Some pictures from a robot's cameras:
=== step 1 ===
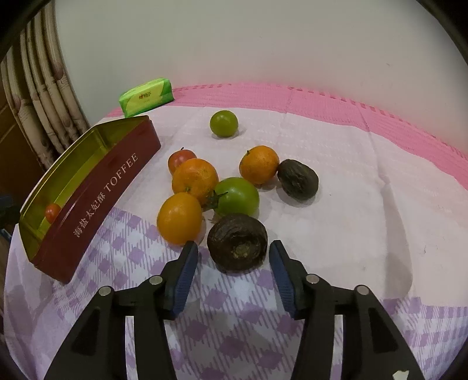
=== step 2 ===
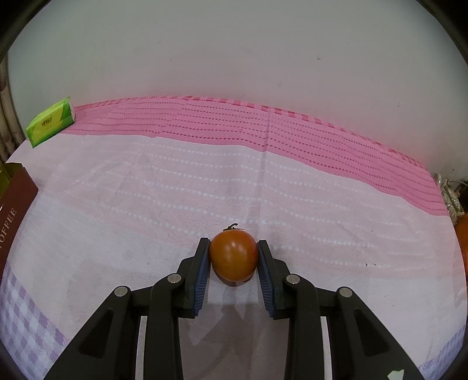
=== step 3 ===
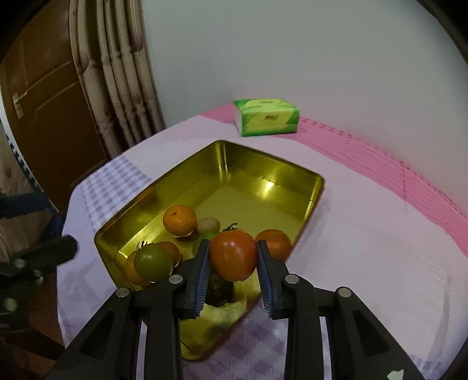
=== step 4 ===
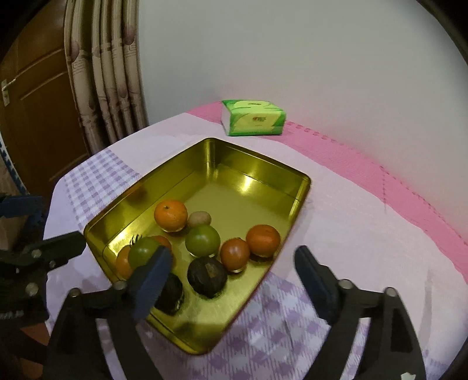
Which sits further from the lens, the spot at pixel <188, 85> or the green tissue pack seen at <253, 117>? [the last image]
The spot at pixel <188, 85>.
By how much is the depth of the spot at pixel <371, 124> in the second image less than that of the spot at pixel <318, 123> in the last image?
15.4cm.
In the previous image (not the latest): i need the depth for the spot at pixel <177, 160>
About 32.3cm.
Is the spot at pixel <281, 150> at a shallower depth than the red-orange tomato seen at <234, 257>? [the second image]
No.
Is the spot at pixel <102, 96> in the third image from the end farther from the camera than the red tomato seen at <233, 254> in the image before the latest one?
Yes.
